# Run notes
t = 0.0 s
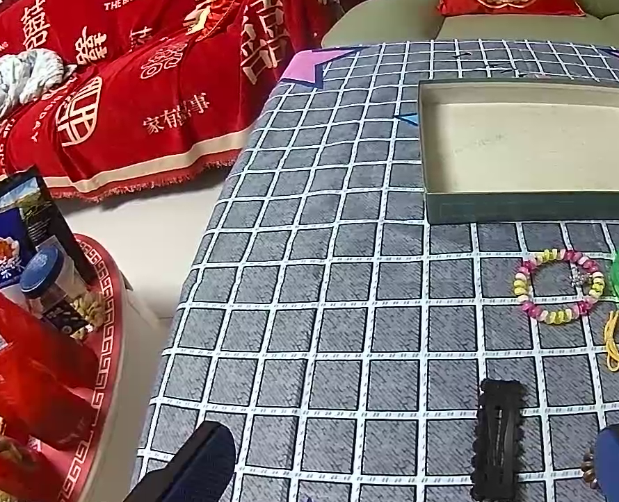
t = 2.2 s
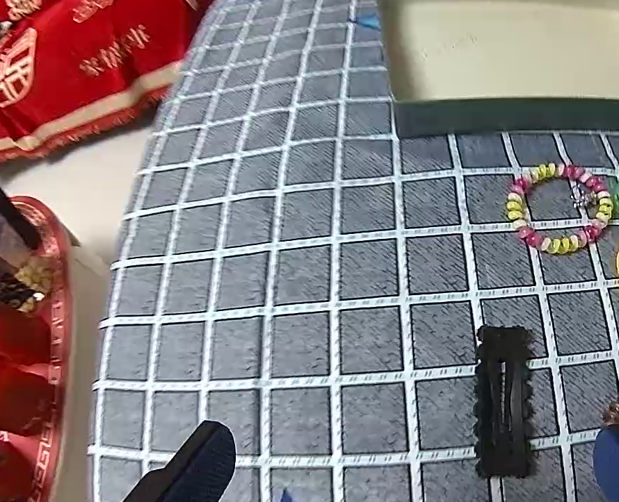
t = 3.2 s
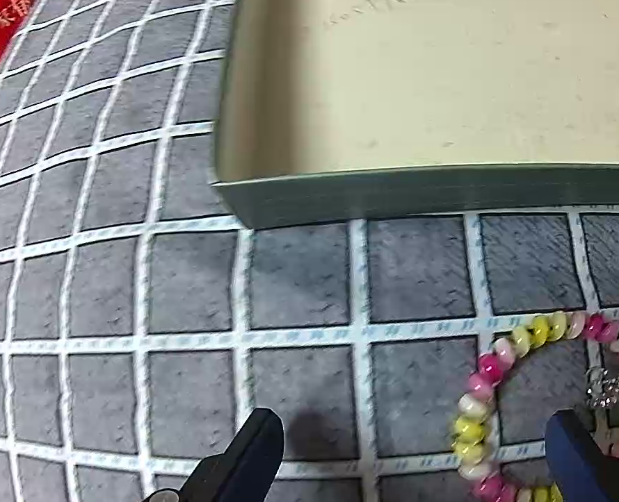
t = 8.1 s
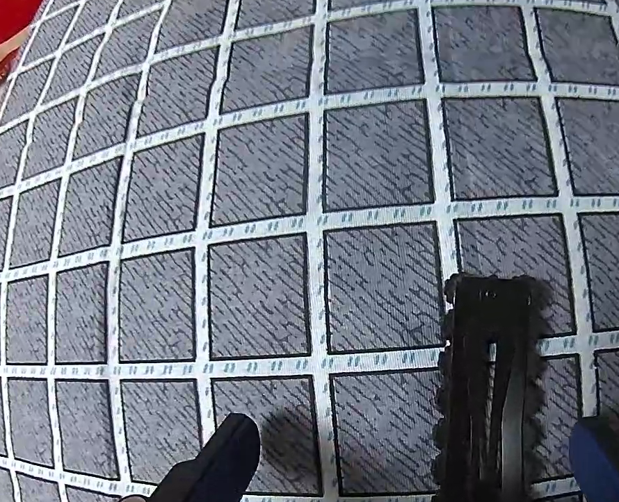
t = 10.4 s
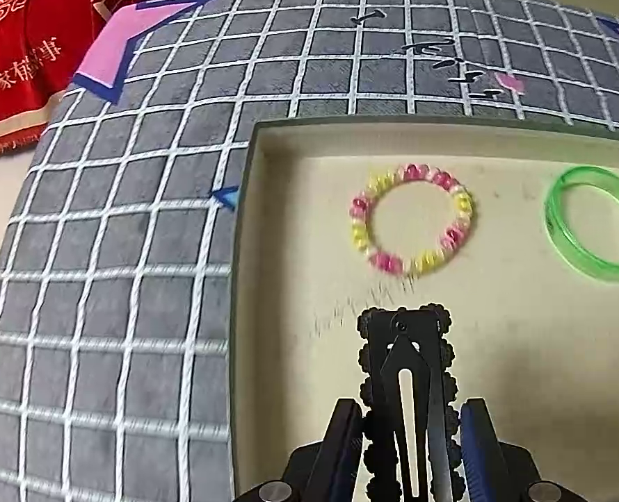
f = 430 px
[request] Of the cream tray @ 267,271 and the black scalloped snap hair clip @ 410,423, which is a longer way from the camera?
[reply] the cream tray
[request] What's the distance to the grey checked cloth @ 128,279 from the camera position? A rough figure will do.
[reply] 24 centimetres
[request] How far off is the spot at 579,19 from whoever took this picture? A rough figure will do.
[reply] 33 centimetres
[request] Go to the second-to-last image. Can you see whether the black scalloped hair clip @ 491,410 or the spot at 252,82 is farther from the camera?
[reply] the spot at 252,82
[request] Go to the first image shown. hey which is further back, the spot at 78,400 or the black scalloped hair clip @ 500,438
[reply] the spot at 78,400
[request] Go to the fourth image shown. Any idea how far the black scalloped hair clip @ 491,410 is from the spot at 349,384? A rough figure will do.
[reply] 4 centimetres
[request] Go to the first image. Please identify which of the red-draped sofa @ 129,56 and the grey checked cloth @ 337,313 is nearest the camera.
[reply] the grey checked cloth
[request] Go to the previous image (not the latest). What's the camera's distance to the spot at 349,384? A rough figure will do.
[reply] 12 centimetres
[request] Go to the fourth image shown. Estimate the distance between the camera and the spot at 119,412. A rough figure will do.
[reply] 14 centimetres
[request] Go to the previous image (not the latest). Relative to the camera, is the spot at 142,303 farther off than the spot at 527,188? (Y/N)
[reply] Y
